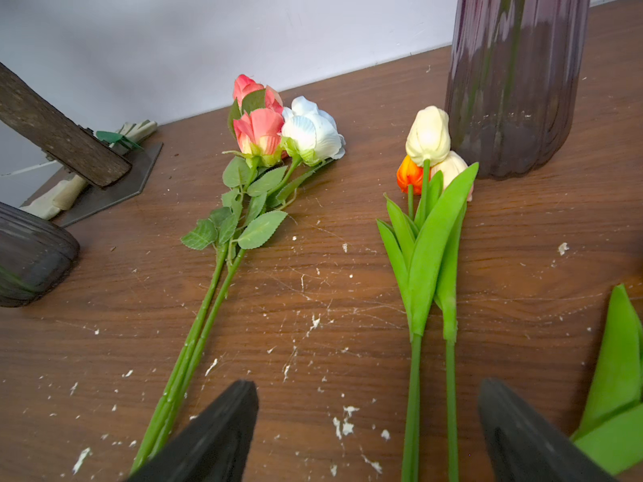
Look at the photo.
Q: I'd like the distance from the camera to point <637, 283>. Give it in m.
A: ~0.146 meters
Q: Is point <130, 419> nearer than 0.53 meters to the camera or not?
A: yes
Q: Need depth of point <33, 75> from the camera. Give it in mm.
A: ~654 millimeters
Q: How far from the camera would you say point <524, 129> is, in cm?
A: ~18.9 centimeters
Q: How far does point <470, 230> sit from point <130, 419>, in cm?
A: ~30.9 centimeters
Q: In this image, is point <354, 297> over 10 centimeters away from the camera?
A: yes
